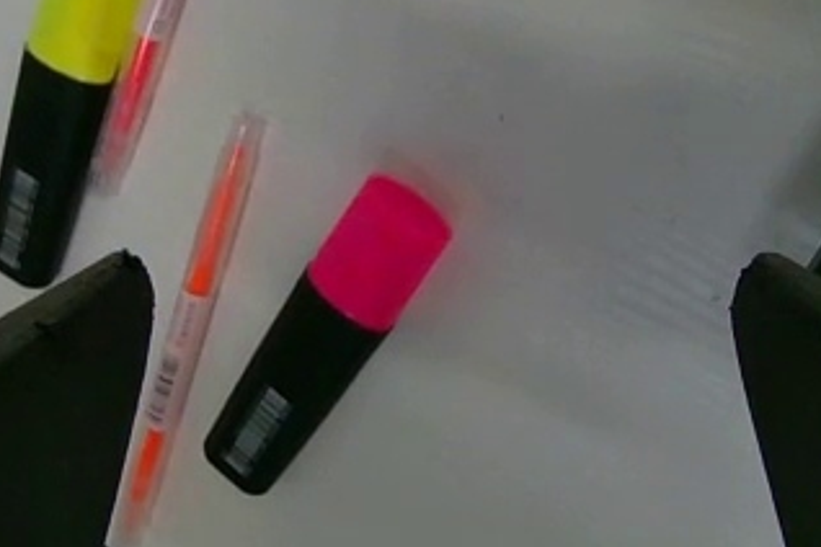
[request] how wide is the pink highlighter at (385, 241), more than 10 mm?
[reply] yes
